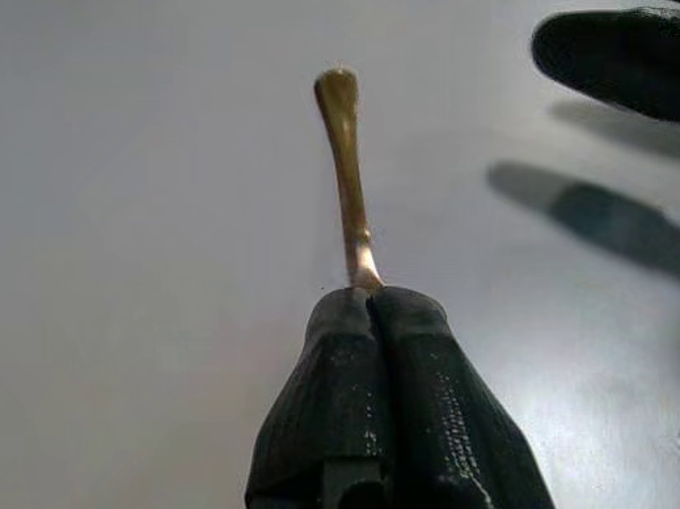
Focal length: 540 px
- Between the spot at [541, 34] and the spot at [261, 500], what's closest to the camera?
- The spot at [261, 500]
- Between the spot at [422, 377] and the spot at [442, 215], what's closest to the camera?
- The spot at [422, 377]
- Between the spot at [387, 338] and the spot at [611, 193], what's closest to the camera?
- The spot at [387, 338]
